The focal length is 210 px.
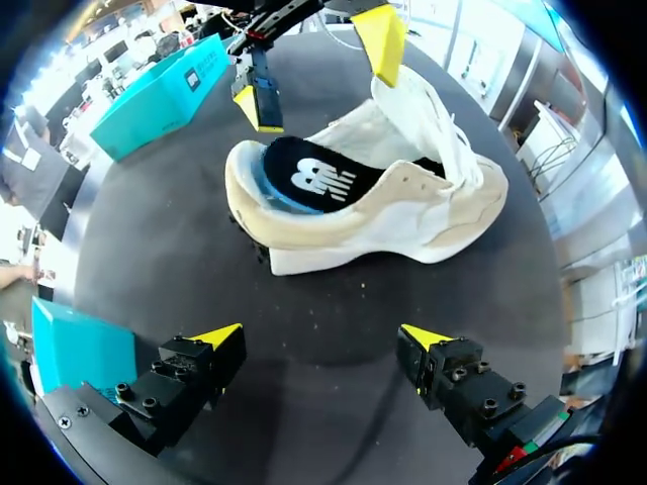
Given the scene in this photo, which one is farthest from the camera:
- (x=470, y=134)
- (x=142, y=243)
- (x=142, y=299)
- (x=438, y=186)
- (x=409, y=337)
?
(x=470, y=134)

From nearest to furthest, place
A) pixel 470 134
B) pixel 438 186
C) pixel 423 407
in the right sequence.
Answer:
1. pixel 438 186
2. pixel 423 407
3. pixel 470 134

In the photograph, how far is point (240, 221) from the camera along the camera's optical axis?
14.2 cm

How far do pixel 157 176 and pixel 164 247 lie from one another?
0.533 ft

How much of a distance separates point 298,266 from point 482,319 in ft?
0.678

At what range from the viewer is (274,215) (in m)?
0.131

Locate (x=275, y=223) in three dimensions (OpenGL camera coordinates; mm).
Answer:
(-29, 15, -134)

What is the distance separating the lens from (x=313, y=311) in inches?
7.73

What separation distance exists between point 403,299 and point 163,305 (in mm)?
279

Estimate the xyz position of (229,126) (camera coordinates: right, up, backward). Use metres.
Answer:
(-0.160, 0.211, -0.306)

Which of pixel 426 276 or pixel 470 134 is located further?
pixel 470 134

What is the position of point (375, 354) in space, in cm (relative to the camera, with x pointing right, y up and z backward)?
(5.0, -10.0, -17.8)

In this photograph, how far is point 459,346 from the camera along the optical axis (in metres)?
0.066

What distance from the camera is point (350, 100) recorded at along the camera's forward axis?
30.4cm

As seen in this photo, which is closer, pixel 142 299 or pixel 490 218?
pixel 490 218

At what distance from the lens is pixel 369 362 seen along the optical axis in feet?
0.576

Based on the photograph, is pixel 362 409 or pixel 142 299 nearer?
pixel 362 409

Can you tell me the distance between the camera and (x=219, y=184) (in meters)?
0.259

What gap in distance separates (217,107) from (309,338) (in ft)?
1.510

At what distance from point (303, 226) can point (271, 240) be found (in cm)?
3.0

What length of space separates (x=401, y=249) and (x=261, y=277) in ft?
0.460

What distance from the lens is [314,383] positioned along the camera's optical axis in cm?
17.2

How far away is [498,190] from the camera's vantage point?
0.159 m
